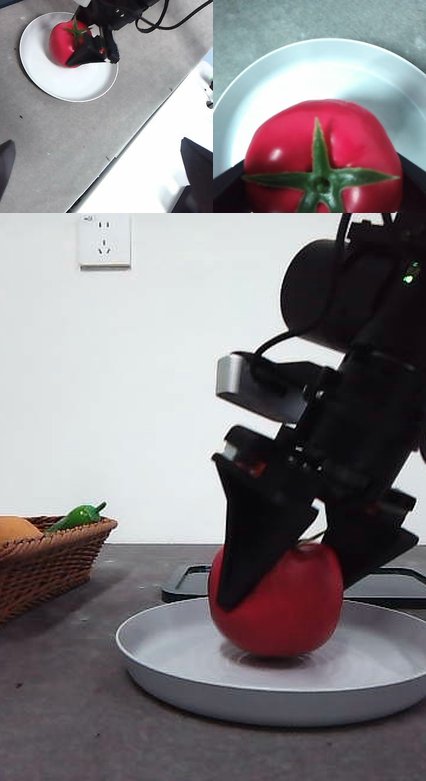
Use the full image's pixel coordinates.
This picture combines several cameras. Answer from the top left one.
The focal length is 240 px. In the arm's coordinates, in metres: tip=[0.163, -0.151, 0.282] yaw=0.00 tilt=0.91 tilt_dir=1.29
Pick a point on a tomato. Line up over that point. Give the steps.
Tomato: at (62, 42)
Where the gripper would land: (39, 192)
Offset right in the image ≈ 0.004 m
Offset up in the image ≈ 0.221 m
Image right, in the arm's axes = (cos(yaw), sin(yaw)) = (cos(0.00), sin(0.00)) = (1.000, 0.000)
Image up, in the arm's axes = (-sin(yaw), cos(yaw)) = (0.000, 1.000)
Move = offset right × image right + offset up × image up = 0.004 × (1.000, 0.000) + 0.221 × (0.000, 1.000) = (0.004, 0.221) m
Goal = tip + move = (0.163, -0.151) + (0.004, 0.221) = (0.167, 0.070) m
Length of the move = √(0.004² + 0.221²) = 0.221 m
Lined up before the move (within 0.02 m)? 0.221 ≥ 0.02, so no
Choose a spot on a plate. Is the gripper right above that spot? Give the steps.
Plate: at (79, 85)
Where the gripper would land: (39, 192)
Offset right in the image ≈ 0.050 m
Offset up in the image ≈ 0.180 m
Image right, in the arm's axes = (cos(yaw), sin(yaw)) = (cos(0.00), sin(0.00)) = (1.000, 0.000)
Image up, in the arm's axes = (-sin(yaw), cos(yaw)) = (0.000, 1.000)
Move = offset right × image right + offset up × image up = 0.050 × (1.000, 0.000) + 0.180 × (0.000, 1.000) = (0.050, 0.180) m
Goal = tip + move = (0.163, -0.151) + (0.050, 0.180) = (0.213, 0.029) m
Length of the move = √(0.050² + 0.180²) = 0.187 m
Lined up (within 0.02 m)? 0.187 ≥ 0.02, so no
